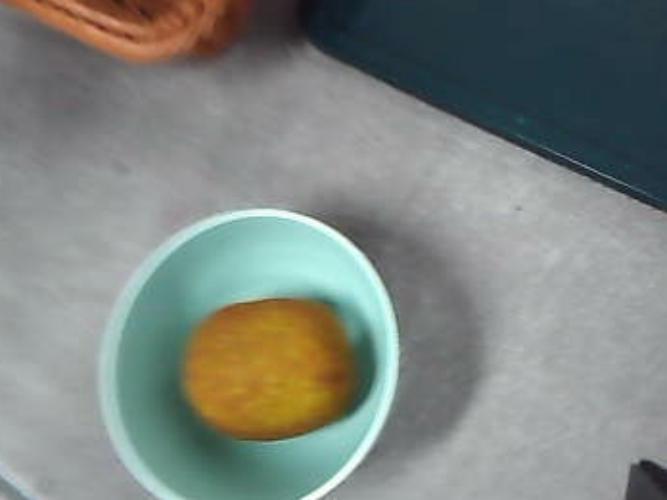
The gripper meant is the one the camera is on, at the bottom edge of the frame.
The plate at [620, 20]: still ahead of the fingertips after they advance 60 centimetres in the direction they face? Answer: No
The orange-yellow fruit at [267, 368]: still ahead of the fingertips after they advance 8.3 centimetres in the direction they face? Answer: Yes
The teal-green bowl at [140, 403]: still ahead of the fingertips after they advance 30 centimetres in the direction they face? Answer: No
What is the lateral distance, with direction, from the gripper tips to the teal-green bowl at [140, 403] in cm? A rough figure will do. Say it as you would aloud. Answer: Left: seven centimetres
